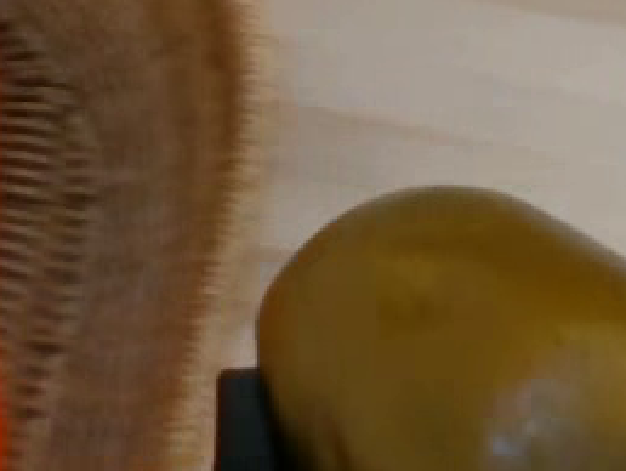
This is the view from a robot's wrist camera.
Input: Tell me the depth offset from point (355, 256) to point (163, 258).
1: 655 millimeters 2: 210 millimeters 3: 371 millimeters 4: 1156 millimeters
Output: 2
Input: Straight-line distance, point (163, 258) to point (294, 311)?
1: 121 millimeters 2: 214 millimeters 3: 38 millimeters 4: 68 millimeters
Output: 2
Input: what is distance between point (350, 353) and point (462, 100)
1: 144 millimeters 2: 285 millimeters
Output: 2
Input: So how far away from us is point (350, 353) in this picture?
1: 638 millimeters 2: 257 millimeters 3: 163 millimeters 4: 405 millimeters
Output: 3
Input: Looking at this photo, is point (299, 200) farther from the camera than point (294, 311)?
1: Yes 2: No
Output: 1
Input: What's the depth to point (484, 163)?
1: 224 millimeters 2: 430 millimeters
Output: 2
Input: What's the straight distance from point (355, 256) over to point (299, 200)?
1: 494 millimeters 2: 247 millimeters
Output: 2
